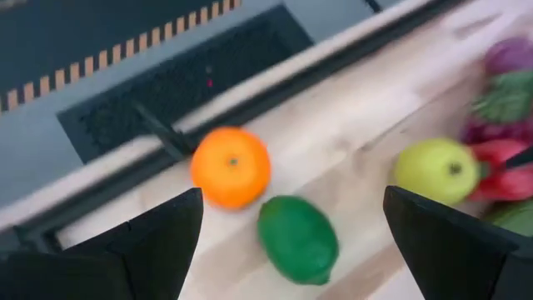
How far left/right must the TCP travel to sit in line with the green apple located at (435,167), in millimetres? It comes to 151 millimetres to the right.
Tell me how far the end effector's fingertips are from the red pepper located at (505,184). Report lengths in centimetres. The gap is 28.3 centimetres.
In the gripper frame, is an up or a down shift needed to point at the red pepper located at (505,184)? Go down.
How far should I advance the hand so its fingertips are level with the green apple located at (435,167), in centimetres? Something like 14.2 centimetres.
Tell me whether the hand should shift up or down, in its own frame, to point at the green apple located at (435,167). It's down in the gripper's frame.
